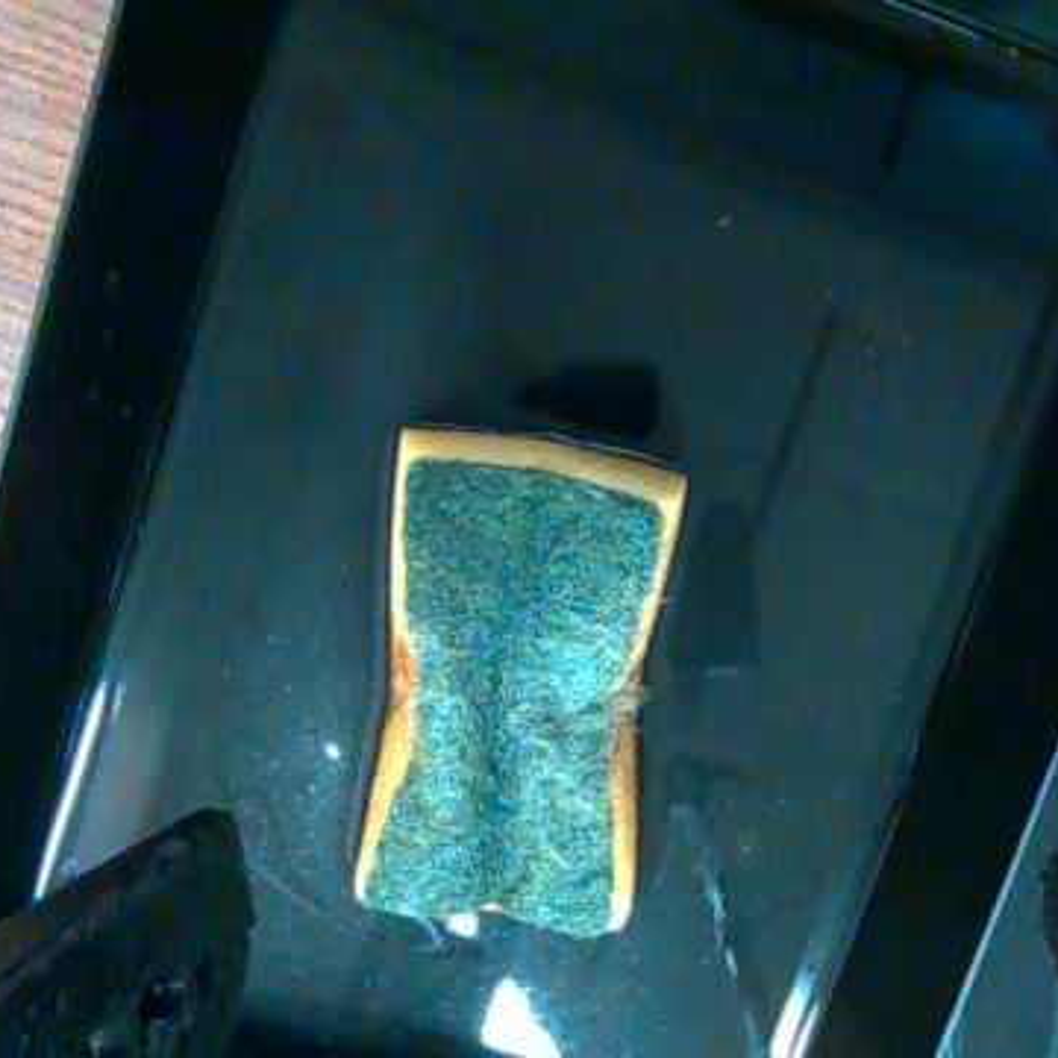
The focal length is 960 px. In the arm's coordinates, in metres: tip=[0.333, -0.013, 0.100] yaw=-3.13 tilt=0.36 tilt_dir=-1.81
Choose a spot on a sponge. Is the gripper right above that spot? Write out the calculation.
Sponge: at (518, 683)
Spot straight below the gripper: (606, 666)
Error right in the image ≈ -0.016 m
Error up in the image ≈ -0.003 m
Image right, in the arm's axes = (cos(yaw), sin(yaw)) = (cos(-3.13), sin(-3.13)) = (-1.000, -0.012)
Image up, in the arm's axes = (-sin(yaw), cos(yaw)) = (0.012, -1.000)
Move = error right × image right + error up × image up = -0.016 × (-1.000, -0.012) + (-0.003) × (0.012, -1.000) = (0.016, 0.003) m
New position = tip + move = (0.333, -0.013) + (0.016, 0.003) = (0.349, -0.010) m
Distance to move = √(0.016² + 0.003²) = 0.016 m
Lined up (within 0.02 m)? 0.016 < 0.02, so yes
